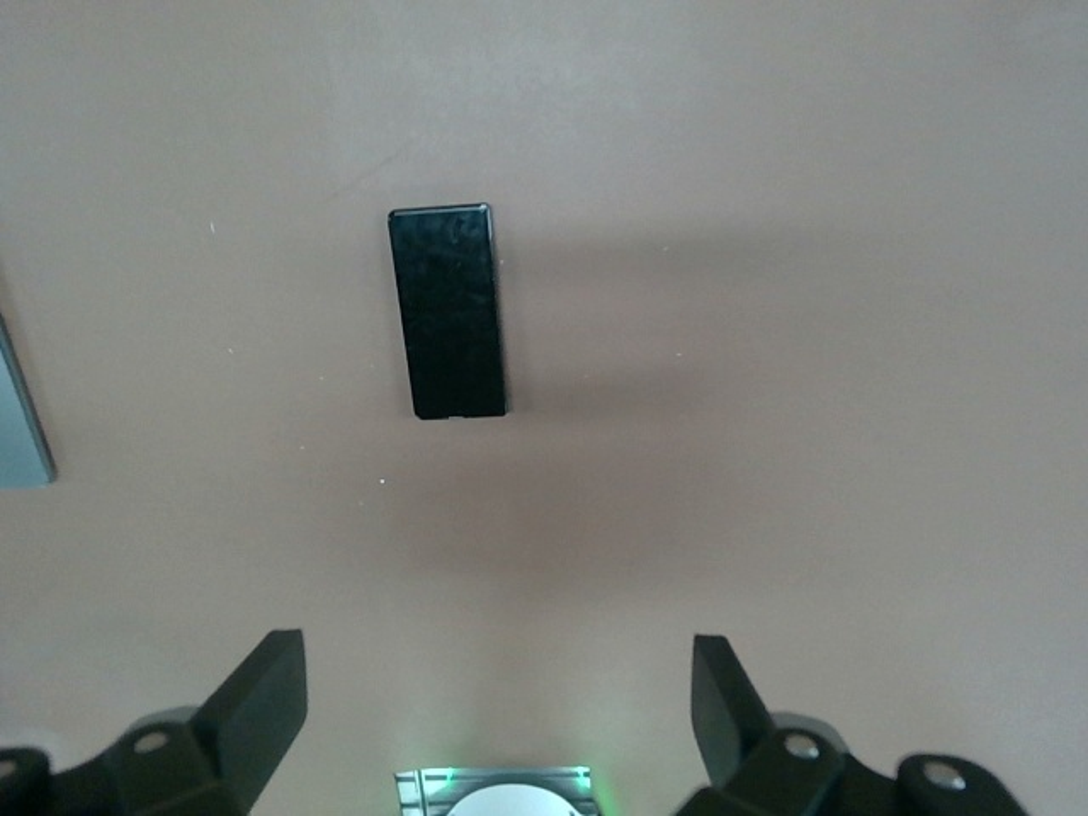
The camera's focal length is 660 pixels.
**Question:** What width must the gripper clear to close on the slim black phone? A rough figure will do. Spell it out.
**Answer:** Seventy millimetres

**Question:** Along its longest axis, how long is the slim black phone? A rough figure will do. Spell it out.
**Answer:** One hundred fifty-five millimetres

**Question:** What's the z-distance of the slim black phone from the camera? A rough figure will do. Spell it out.
**Answer:** Four hundred sixty-five millimetres

